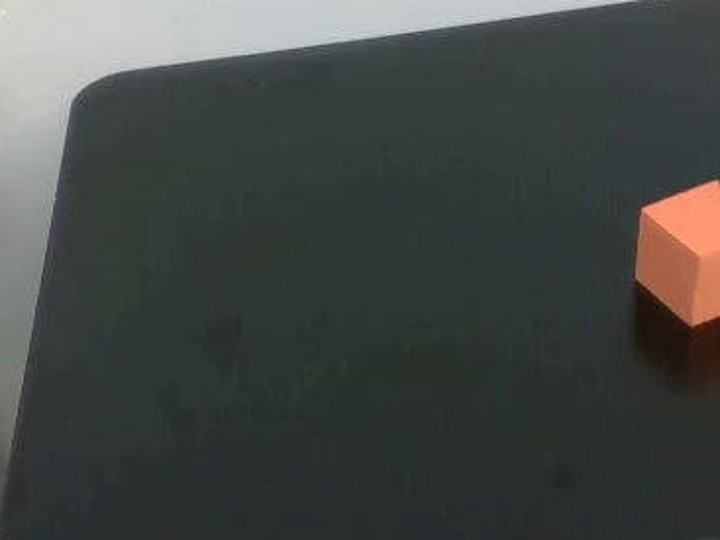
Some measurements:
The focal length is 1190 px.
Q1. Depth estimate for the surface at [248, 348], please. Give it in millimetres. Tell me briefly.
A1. The camera is 491 millimetres from the surface at [248, 348].

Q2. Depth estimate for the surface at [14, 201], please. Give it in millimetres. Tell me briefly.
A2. The camera is 757 millimetres from the surface at [14, 201].

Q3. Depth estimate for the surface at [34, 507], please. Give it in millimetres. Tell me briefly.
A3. The camera is 431 millimetres from the surface at [34, 507].

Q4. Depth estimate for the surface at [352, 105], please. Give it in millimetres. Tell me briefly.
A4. The camera is 639 millimetres from the surface at [352, 105].

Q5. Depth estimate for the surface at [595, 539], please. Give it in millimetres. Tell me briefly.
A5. The camera is 399 millimetres from the surface at [595, 539].

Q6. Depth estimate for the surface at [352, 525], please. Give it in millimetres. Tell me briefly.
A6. The camera is 412 millimetres from the surface at [352, 525].

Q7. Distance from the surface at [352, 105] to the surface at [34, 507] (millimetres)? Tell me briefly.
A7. 295 millimetres

